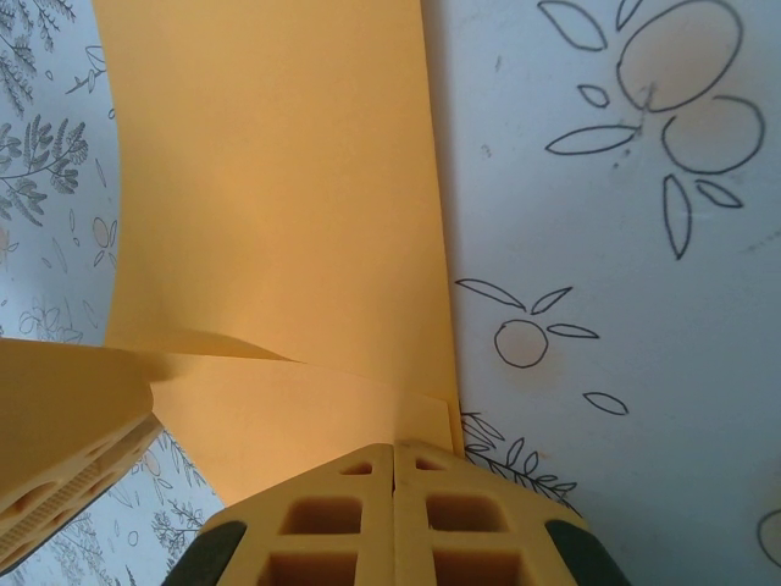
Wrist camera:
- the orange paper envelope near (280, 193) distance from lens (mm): 96
